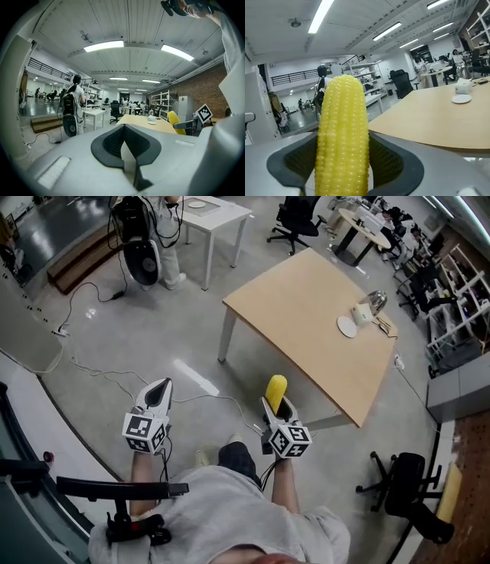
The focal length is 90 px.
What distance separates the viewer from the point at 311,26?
1317 millimetres

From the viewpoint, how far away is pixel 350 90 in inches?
3.58

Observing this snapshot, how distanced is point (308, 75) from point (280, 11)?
346.4cm

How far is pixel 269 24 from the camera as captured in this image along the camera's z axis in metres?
0.854

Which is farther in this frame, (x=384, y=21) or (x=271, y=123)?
(x=384, y=21)

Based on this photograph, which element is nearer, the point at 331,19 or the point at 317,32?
the point at 331,19

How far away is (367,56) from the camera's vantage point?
4601 mm

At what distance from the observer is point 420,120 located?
579 millimetres

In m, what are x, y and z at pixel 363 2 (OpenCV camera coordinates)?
(0.038, -2.235, 1.572)

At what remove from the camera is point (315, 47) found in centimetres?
276.1

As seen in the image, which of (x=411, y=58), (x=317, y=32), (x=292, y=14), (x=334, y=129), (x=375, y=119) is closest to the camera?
(x=334, y=129)

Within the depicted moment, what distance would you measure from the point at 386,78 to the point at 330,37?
3812 millimetres

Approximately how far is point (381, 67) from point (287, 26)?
486.9 cm

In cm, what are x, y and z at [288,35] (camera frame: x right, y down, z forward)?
(-196.4, -162.4, 151.1)

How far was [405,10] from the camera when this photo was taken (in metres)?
2.062

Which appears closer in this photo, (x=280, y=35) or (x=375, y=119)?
(x=375, y=119)

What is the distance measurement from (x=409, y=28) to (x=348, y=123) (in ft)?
17.088

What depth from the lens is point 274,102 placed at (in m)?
2.092

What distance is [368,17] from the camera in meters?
2.239

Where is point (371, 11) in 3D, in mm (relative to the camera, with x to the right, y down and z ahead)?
(238, -2365, 1983)

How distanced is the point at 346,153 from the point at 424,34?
21.123 feet

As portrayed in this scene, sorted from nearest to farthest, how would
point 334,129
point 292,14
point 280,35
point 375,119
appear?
point 334,129
point 375,119
point 292,14
point 280,35

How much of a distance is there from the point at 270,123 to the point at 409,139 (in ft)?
6.862
